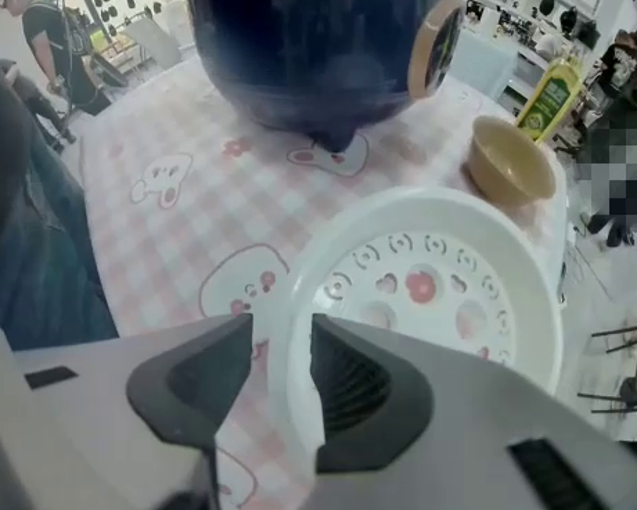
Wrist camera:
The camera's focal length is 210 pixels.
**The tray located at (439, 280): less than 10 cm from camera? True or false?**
false

